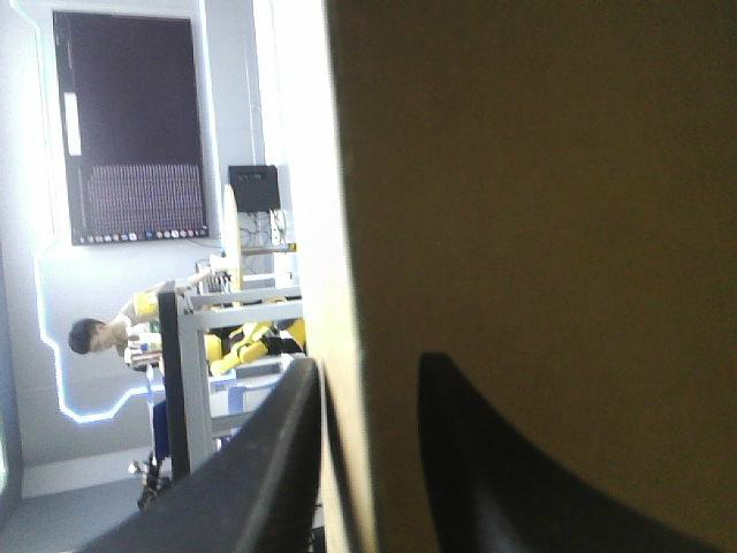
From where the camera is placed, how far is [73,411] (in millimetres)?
5113

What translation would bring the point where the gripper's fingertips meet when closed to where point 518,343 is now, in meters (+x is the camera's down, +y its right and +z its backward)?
(-0.010, 0.032, -0.006)

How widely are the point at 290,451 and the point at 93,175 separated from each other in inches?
217.38

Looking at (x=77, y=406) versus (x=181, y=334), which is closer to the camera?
(x=181, y=334)

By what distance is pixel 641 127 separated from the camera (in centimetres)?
13.2

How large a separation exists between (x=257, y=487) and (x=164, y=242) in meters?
5.460

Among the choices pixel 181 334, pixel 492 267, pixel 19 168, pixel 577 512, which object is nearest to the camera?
pixel 577 512

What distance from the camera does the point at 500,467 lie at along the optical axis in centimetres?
7.6

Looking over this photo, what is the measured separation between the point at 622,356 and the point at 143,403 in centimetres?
570.3

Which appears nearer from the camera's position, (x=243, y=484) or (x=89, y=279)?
(x=243, y=484)

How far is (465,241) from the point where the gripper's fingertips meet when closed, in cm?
3.9

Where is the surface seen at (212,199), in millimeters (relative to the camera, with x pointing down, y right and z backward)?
(-449, -1408, -5300)

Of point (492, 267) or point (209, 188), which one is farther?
point (209, 188)

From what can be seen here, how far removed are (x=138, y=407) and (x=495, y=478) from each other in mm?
5751

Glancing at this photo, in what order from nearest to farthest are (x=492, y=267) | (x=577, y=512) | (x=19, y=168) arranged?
(x=577, y=512), (x=492, y=267), (x=19, y=168)

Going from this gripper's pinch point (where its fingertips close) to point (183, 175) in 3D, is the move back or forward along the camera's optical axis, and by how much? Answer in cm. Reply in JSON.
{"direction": "forward", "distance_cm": 510.9}

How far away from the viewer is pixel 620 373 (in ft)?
0.436

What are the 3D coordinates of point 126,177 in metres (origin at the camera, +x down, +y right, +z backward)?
(-0.625, -2.117, -5.102)

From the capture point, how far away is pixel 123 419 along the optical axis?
5.218 metres

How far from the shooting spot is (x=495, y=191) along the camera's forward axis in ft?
0.401

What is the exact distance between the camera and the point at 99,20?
5016mm

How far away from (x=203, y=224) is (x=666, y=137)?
17.707ft

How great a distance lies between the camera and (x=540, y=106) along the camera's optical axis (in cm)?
12.5

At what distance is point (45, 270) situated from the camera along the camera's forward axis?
196.66 inches

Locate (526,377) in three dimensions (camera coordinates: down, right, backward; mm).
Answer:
(29, 36, -126)

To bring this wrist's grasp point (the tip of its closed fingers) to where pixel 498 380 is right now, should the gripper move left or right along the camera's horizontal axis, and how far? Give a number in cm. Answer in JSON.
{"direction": "right", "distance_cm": 2.8}

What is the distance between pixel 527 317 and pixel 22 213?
18.563ft
